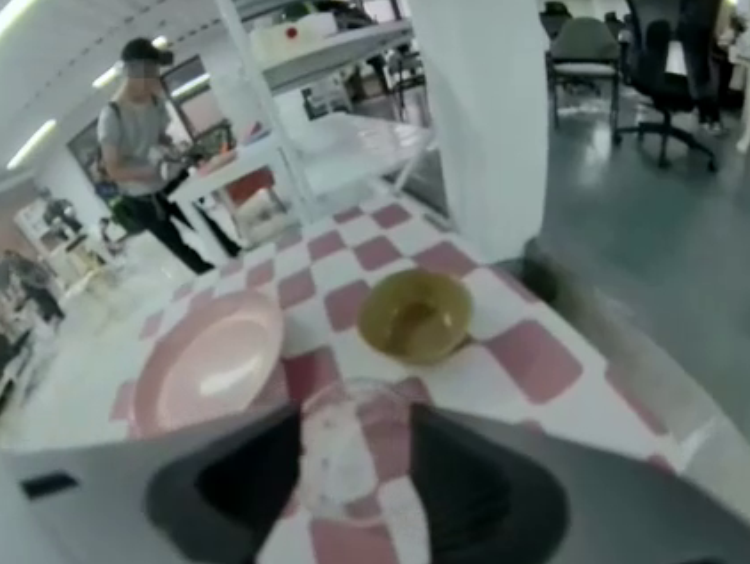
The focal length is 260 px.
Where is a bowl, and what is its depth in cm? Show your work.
Position in the image: (416, 314)
Edge pixels: (404, 361), (425, 271)
Span in pixels = √((425 - 404)² + (361 - 271)²) = 92 px
Physical span ≈ 10.0 cm
Distance from the camera = focal length × physical span / span in pixels = 260 × 10.0 / 92 = 28.3 cm
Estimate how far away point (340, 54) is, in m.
0.79
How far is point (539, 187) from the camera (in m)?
0.70
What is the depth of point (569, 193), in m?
1.08
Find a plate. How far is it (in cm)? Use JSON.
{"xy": [207, 370], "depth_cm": 33.6}
